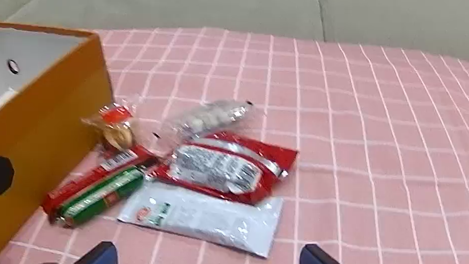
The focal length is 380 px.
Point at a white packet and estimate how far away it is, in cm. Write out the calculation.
Location: (160, 206)
Edge pixels: (135, 193), (276, 228)
Size in the image = sqrt((276 - 135)**2 + (228 - 193)**2) = 145 px
Real size ~ 13.5 cm
Distance from the camera = focal length * real size / size in the image = 380 * 13.5 / 145 = 35.4 cm
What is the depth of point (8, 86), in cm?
49.4
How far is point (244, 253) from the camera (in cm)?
30.8
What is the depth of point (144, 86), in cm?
48.6
